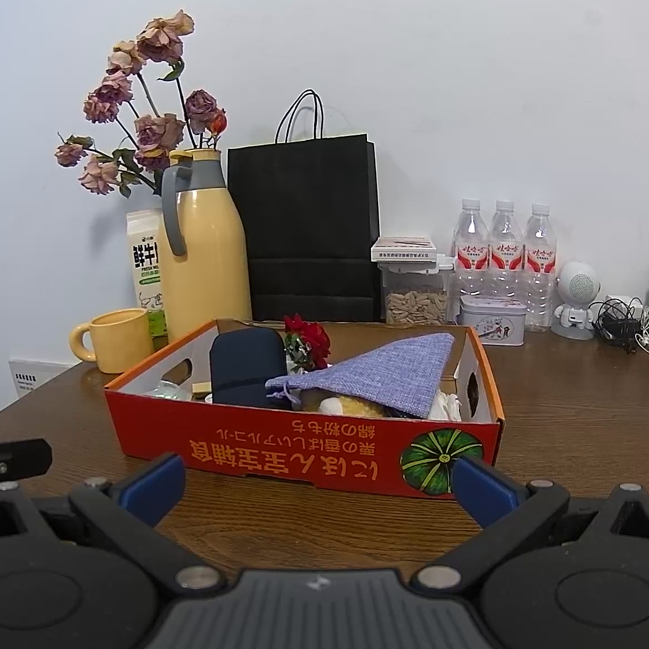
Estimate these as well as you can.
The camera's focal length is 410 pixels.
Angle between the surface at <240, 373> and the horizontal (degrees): 31°
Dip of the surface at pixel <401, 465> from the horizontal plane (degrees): 87°
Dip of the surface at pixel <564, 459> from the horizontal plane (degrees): 0°
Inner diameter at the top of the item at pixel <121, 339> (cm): 8.3 cm
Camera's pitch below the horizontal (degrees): 16°
